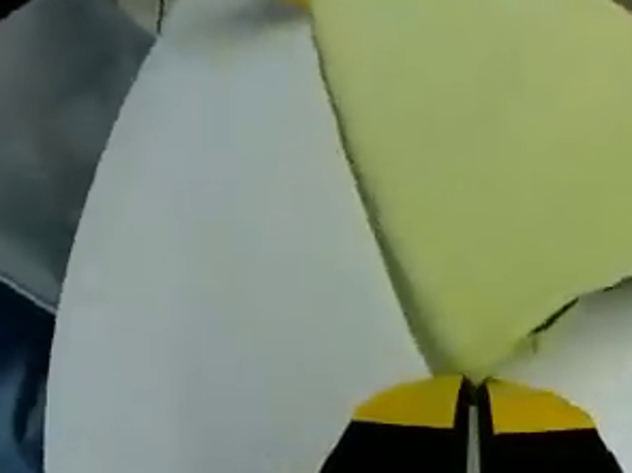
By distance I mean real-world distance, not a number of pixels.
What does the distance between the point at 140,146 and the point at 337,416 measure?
10.42 inches

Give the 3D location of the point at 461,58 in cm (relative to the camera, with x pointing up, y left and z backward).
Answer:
(10.6, -8.3, -24.4)

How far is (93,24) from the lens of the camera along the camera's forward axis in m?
0.456

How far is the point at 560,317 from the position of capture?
13.4cm

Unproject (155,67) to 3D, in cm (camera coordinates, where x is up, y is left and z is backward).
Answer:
(17.1, 18.7, -45.3)

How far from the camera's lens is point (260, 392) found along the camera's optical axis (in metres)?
0.162

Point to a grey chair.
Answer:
[13,140]

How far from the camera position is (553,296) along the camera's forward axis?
12.9 centimetres

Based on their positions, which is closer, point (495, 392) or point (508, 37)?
point (495, 392)

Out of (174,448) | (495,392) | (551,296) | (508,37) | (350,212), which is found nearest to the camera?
(495,392)

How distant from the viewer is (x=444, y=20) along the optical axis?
0.287 m

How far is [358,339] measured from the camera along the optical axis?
0.161m

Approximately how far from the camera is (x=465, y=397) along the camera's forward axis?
9.9 cm

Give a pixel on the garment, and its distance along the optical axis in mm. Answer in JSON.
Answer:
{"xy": [538, 140], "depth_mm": 174}

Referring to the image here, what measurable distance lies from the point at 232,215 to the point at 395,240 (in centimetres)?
9.3

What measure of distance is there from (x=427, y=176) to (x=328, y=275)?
0.198ft

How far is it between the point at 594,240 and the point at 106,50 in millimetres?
524

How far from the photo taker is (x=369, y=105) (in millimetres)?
246

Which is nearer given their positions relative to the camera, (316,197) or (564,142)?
(564,142)
